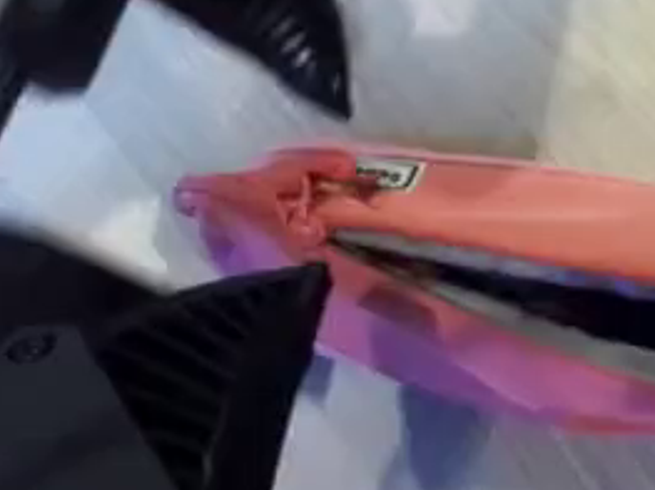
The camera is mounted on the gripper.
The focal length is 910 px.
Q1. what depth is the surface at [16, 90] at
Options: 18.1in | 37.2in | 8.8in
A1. 8.8in

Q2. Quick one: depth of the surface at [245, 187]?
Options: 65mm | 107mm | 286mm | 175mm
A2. 286mm

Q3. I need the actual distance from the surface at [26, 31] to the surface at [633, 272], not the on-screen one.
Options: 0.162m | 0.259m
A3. 0.162m

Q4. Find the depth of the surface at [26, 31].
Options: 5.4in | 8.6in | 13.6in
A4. 8.6in

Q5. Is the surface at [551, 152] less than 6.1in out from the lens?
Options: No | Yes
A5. No

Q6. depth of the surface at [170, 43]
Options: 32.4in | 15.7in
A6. 15.7in

